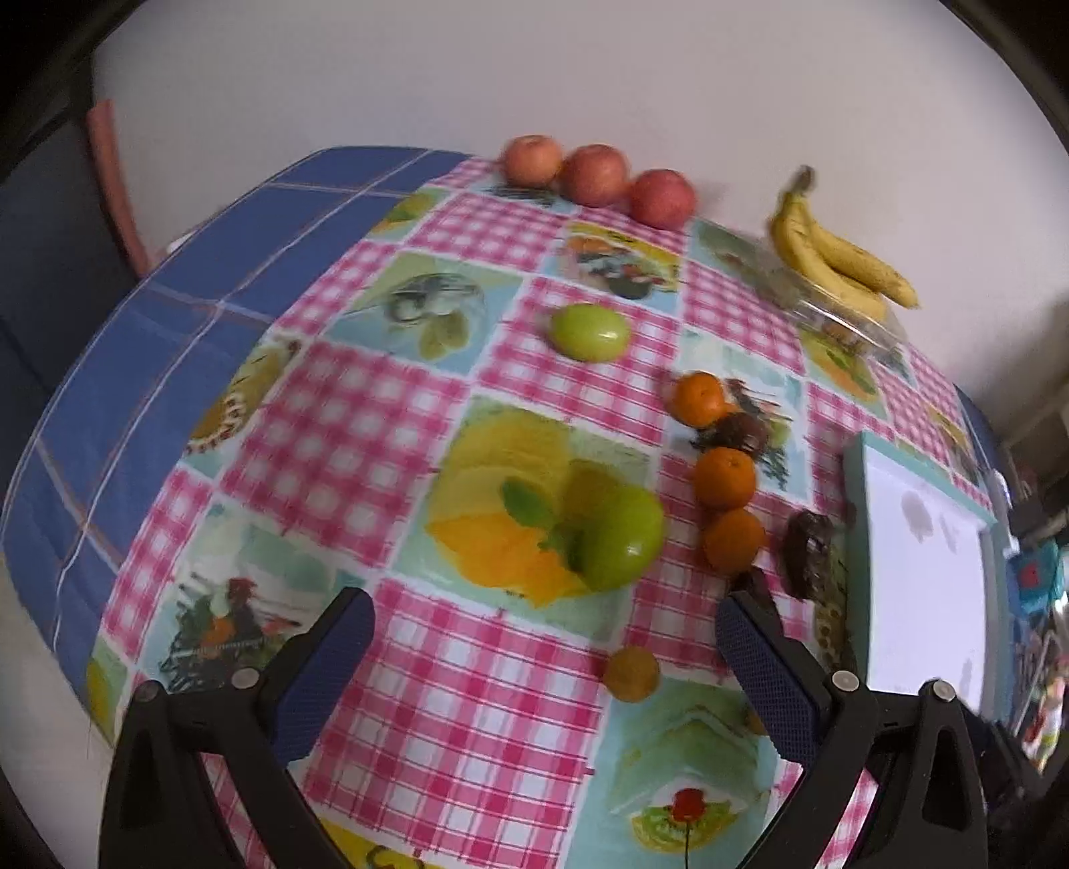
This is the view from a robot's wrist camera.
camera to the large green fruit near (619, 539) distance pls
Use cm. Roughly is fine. 18 centimeters
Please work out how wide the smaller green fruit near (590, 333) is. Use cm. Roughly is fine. 5 centimeters
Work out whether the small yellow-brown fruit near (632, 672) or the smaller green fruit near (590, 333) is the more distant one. The smaller green fruit
